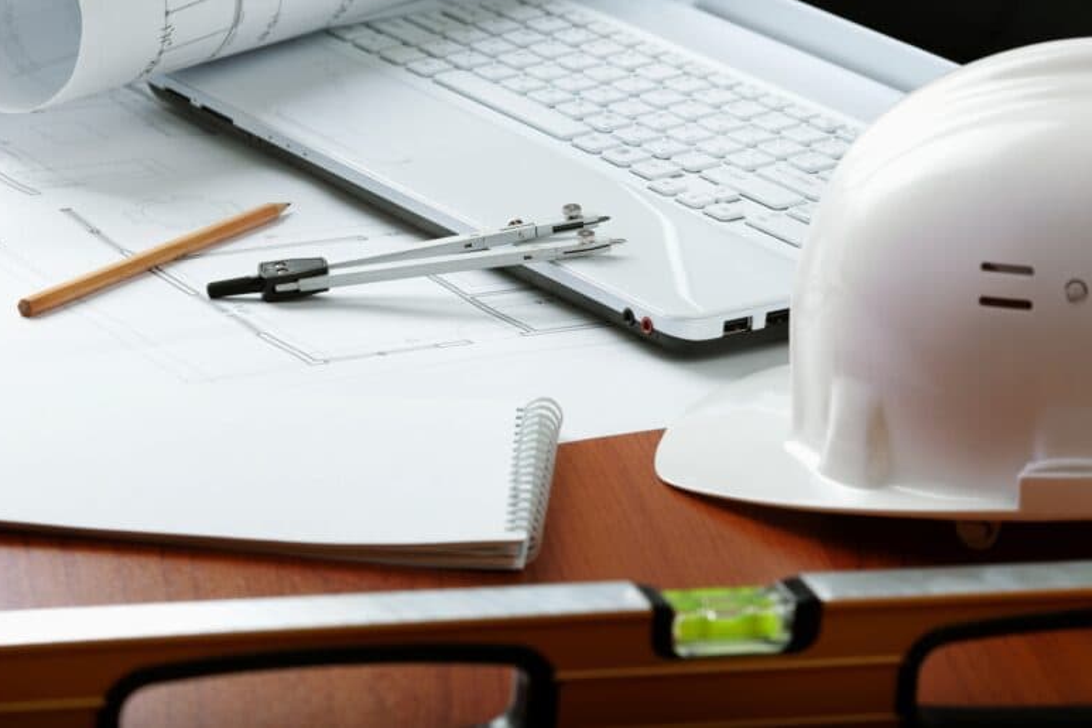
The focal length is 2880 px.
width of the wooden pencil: 7mm.
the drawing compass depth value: 1167mm.
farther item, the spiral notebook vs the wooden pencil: The wooden pencil.
